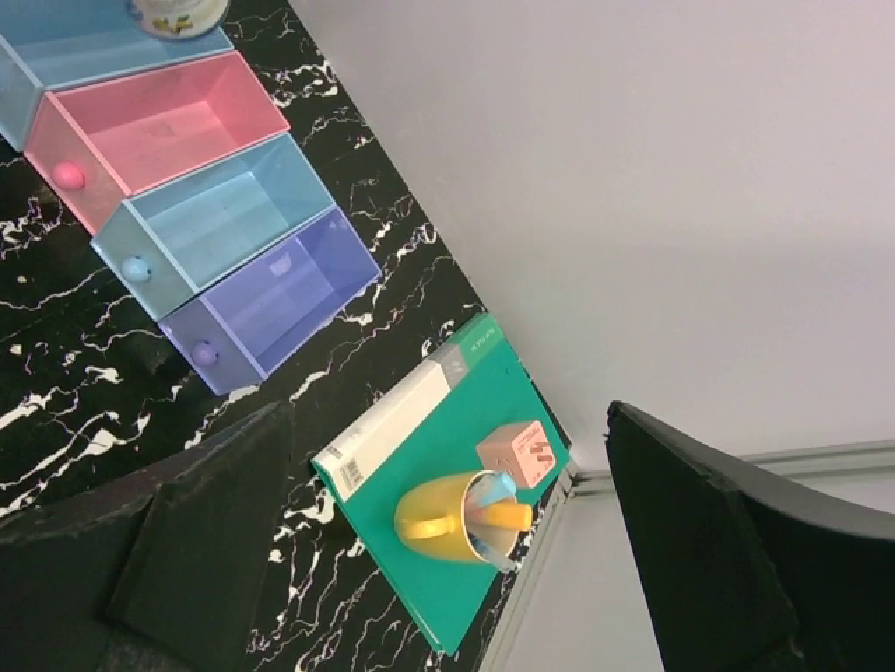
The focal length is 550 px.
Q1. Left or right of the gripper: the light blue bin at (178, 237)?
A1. The side of the gripper that the light blue bin at (178, 237) is on is the left.

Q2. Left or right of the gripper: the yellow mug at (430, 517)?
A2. The side of the gripper that the yellow mug at (430, 517) is on is the left.

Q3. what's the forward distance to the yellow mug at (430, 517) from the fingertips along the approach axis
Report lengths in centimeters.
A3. Looking down the gripper's axis, the fingertips are behind the yellow mug at (430, 517) by 11.3 centimeters.

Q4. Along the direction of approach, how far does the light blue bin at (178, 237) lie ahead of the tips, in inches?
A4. The approach-axis offset between the TCP and the light blue bin at (178, 237) is 10.8 inches.

